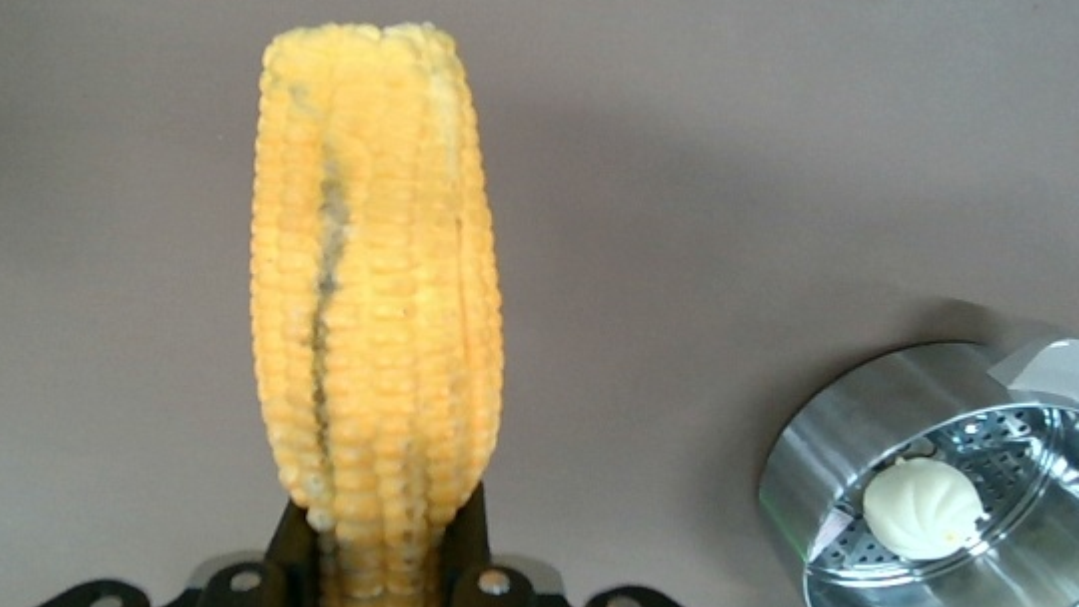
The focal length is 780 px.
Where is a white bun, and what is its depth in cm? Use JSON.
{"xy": [926, 506], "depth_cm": 55.7}
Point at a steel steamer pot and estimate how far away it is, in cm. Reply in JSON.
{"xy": [860, 414], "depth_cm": 52.0}
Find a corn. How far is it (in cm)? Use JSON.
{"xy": [376, 342], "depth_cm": 12.6}
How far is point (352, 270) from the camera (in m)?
0.13
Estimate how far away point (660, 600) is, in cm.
11.0
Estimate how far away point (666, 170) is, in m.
0.49
